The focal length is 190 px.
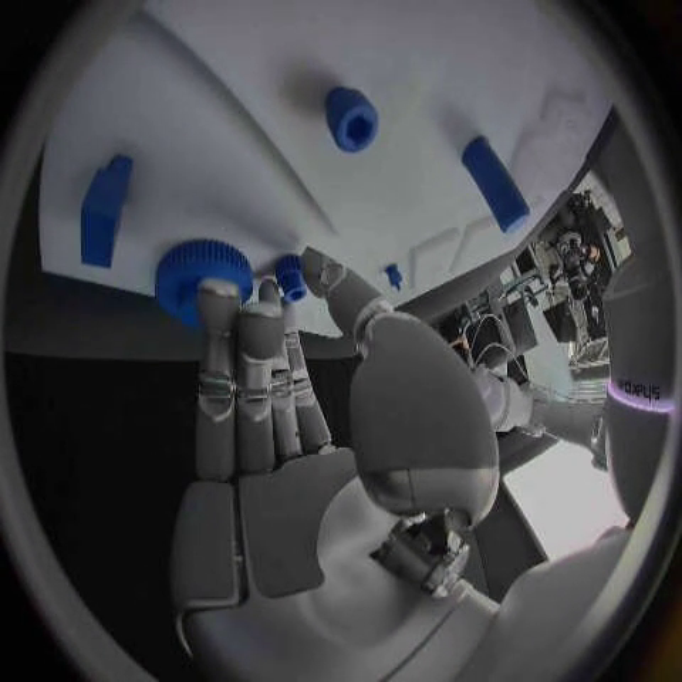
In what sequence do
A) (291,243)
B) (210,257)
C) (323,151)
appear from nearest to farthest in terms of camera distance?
1. (323,151)
2. (210,257)
3. (291,243)

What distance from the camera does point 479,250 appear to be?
0.210 metres

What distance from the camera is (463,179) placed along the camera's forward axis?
81 millimetres

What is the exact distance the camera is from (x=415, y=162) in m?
0.069

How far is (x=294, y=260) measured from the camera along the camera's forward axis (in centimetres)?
11.5

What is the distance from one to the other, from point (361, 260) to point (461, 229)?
10.5cm

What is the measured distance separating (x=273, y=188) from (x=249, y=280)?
4.8cm

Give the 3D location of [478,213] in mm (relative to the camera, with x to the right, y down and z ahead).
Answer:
(130, -94, 134)

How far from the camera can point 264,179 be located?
6.6 cm

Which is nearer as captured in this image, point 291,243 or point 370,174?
point 370,174

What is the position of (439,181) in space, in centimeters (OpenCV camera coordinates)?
(5.6, -6.9, 8.2)

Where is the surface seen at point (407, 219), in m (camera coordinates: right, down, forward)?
(0.046, -0.064, 0.112)

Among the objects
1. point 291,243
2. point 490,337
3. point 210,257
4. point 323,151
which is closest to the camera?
point 323,151

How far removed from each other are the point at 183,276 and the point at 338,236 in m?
0.091

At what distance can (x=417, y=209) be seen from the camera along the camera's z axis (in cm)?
10.4

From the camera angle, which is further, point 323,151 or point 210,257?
point 210,257

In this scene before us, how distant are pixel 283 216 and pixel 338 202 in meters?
0.029

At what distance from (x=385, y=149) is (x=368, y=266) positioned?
104mm

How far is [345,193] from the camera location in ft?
0.258

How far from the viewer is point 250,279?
10.5 cm

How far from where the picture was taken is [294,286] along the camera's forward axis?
0.371 ft

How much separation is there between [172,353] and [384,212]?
0.782 feet

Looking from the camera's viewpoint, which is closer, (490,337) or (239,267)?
(239,267)
